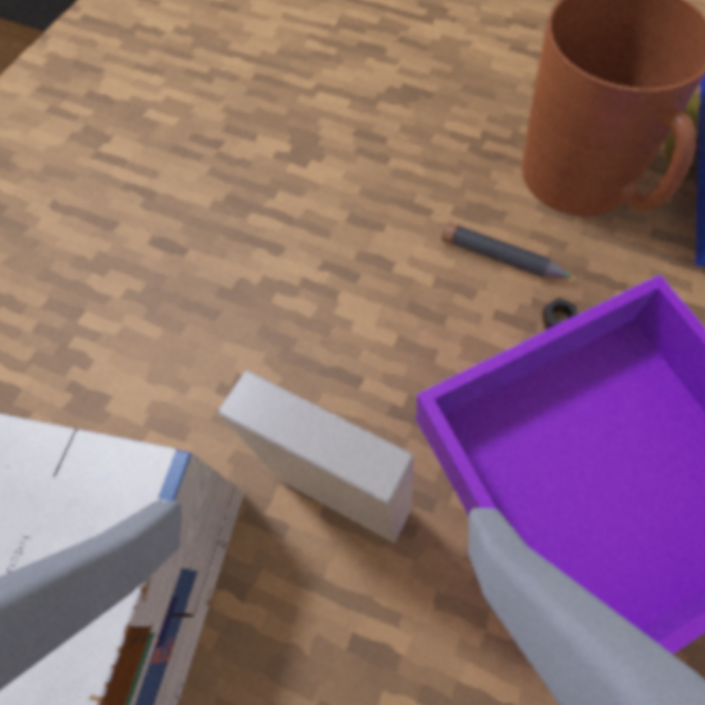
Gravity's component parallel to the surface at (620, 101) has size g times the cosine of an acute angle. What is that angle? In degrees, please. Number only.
1
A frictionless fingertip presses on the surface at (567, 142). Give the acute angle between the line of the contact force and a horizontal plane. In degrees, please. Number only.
3
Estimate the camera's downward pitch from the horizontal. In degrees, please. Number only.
65
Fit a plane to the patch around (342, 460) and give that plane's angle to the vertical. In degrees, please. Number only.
89
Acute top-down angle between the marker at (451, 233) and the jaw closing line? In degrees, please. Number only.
23
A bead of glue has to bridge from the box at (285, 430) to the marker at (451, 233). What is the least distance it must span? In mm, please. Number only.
162
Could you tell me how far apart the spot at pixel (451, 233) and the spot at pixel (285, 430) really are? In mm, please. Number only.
207
